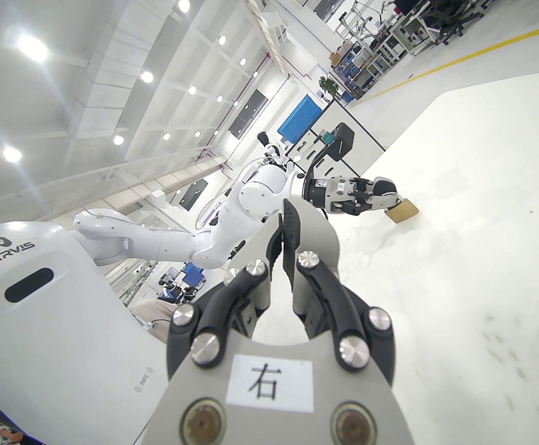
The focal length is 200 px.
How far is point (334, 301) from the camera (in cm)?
7.1
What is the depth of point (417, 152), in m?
0.445
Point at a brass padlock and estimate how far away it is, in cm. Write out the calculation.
Pixel: (402, 209)
Edge pixels: (391, 219), (413, 204)
Apparent size = sqrt((413 - 391)**2 + (219 - 204)**2) = 27 px
True size ~ 4.3 cm
Distance = focal length * true size / apparent size = 200 * 4.3 / 27 = 31.9 cm
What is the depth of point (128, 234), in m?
0.485
